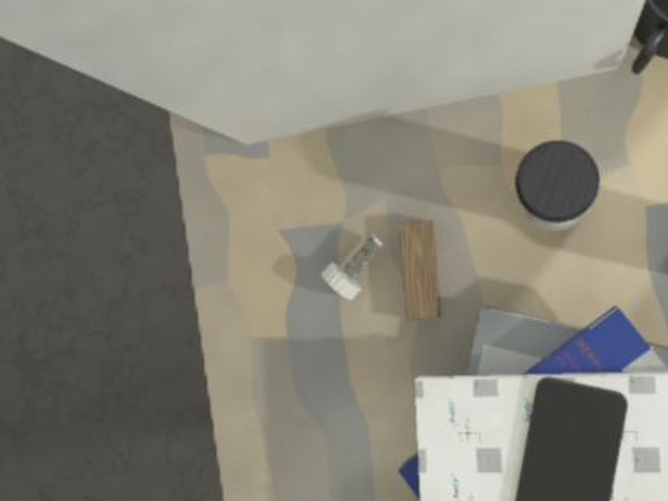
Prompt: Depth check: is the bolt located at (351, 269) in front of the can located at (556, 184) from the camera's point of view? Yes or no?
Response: no

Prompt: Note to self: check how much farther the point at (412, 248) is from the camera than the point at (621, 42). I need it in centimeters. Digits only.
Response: 10.6

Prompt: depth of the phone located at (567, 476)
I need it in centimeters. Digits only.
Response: 61.5

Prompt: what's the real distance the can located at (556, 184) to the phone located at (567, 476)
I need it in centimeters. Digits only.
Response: 23.4

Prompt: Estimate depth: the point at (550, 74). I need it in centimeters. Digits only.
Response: 69.3

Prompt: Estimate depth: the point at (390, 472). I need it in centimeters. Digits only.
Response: 75.3

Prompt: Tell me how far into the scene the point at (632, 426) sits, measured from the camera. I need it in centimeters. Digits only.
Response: 61.0

